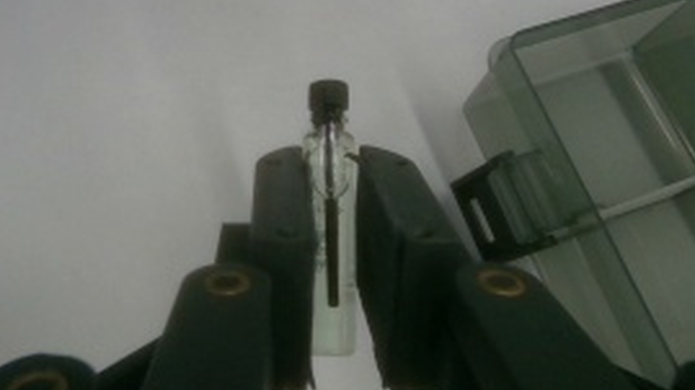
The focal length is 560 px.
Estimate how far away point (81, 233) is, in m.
0.16
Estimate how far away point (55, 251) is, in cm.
16.1
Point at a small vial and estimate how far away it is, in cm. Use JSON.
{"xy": [329, 148], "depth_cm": 9.0}
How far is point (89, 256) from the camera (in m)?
0.16
